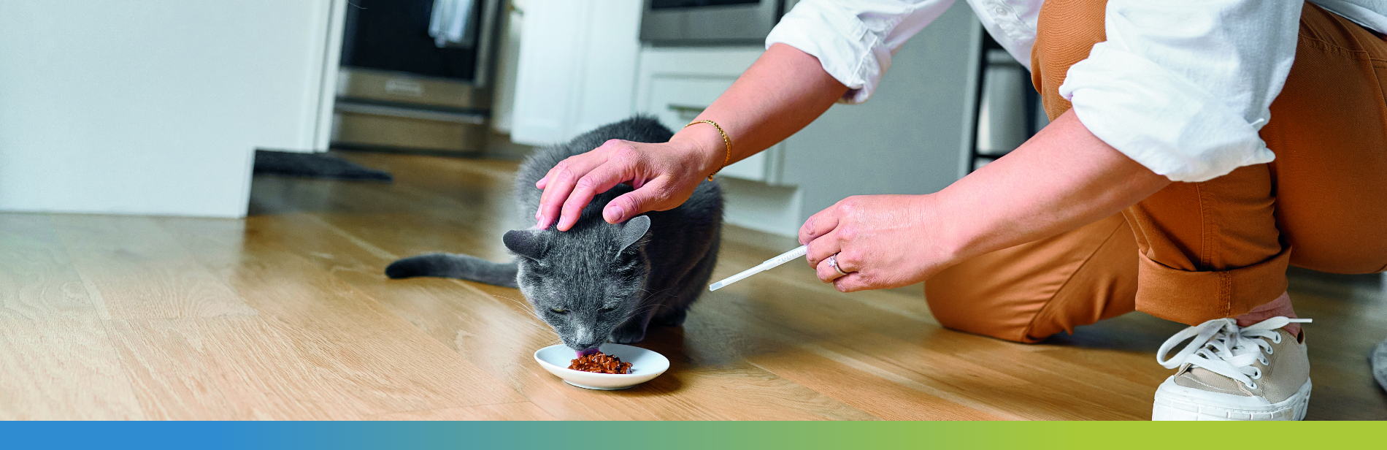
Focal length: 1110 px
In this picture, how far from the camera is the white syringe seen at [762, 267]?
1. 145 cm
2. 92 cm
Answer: 2. 92 cm
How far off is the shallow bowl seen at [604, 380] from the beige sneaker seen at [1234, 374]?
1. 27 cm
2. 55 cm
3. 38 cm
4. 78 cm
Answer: 2. 55 cm
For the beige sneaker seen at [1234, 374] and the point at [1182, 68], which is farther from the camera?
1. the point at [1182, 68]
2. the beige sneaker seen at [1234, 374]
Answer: 2. the beige sneaker seen at [1234, 374]
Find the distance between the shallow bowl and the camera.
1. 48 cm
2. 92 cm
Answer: 2. 92 cm
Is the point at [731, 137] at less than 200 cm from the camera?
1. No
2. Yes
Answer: 2. Yes
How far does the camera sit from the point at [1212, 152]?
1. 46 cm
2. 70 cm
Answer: 2. 70 cm
